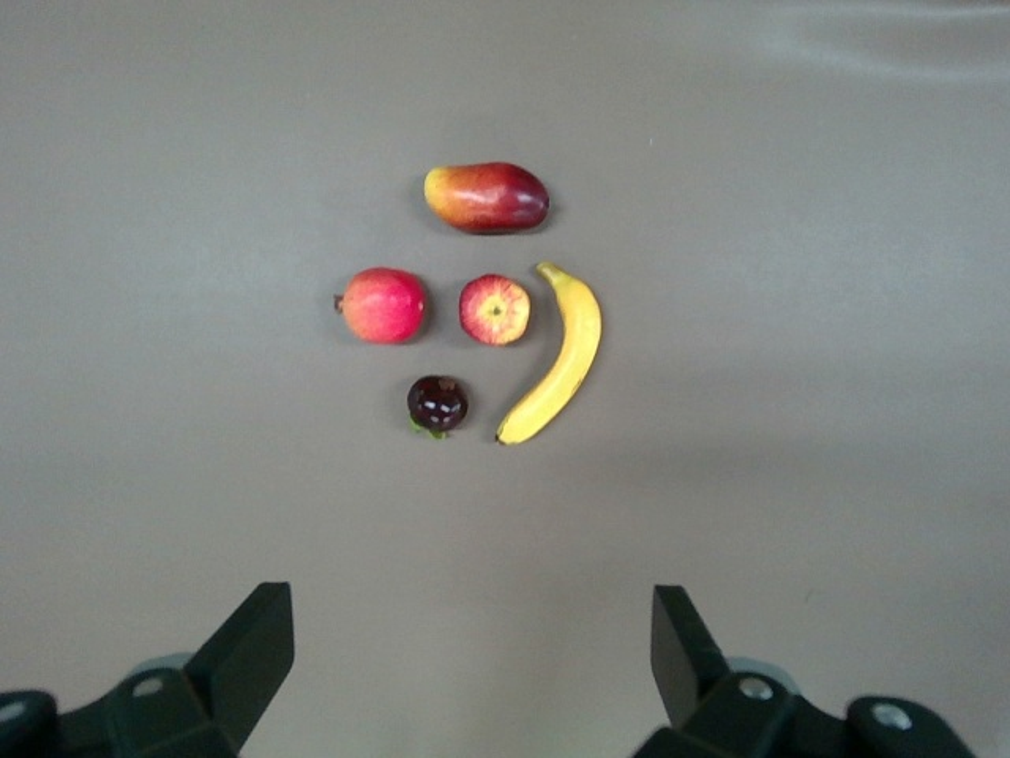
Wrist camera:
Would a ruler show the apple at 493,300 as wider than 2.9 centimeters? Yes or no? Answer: yes
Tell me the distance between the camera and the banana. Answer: 62.1 centimeters
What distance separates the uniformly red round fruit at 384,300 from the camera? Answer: 57.2 centimeters
